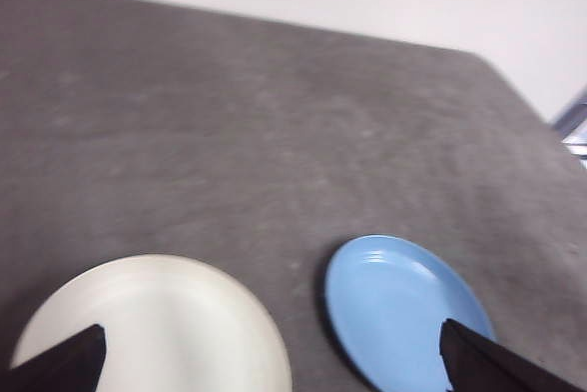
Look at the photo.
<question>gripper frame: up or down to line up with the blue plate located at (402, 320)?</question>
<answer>In the gripper frame, pointing straight at the blue plate located at (402, 320) requires the gripper to move down.</answer>
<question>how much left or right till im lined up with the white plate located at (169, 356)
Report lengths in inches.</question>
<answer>The left/right displacement of the white plate located at (169, 356) relative to the tool tip is 3.5 inches to the left.</answer>
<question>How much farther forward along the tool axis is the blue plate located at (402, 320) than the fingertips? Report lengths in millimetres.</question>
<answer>The fingertips would draw level with the blue plate located at (402, 320) after a forward move of 315 millimetres.</answer>
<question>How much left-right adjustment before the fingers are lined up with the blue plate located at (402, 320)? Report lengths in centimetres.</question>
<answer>The sideways correction needed to align the end effector with the blue plate located at (402, 320) is 13.6 centimetres to the right.</answer>
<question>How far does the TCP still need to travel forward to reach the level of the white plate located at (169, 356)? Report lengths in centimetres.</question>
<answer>Looking down the gripper's axis, the fingertips are behind the white plate located at (169, 356) by 20.8 centimetres.</answer>
